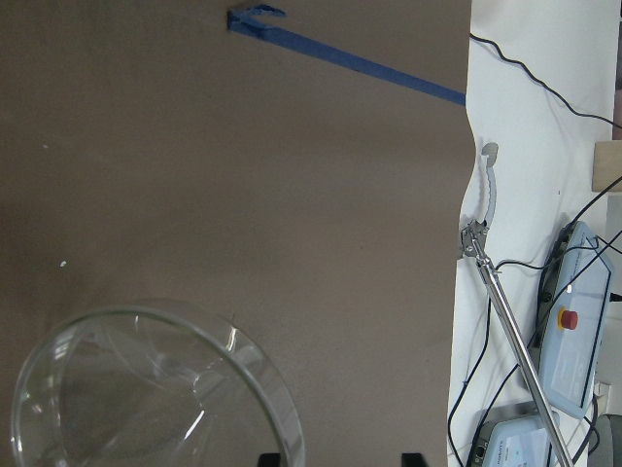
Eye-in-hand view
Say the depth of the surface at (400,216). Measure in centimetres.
It's 33.5 centimetres away.
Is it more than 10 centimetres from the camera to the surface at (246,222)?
Yes.
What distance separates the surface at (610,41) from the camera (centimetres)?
Its depth is about 87.7 centimetres.
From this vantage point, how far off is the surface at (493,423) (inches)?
The depth is 24.9 inches.
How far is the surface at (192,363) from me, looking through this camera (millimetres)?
Somewhere near 219 millimetres.
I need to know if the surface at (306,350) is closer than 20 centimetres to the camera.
No.
